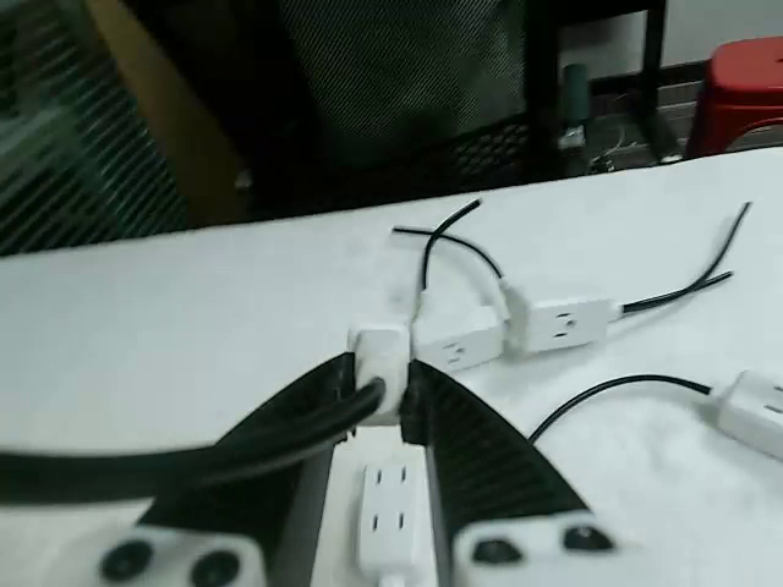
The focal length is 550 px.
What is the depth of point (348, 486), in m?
0.279
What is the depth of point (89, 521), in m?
0.302
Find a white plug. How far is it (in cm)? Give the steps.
Location: (387, 544)
Endpoints: (360, 522), (419, 523)
Span in pixels = sqrt((419 - 360)**2 + (523 - 522)**2) = 59 px
Actual span ~ 2.6 cm
Distance from the camera = focal length * actual span / span in pixels = 550 * 2.6 / 59 = 24.2 cm
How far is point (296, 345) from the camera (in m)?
0.364
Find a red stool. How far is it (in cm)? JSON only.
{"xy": [740, 100], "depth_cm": 104.3}
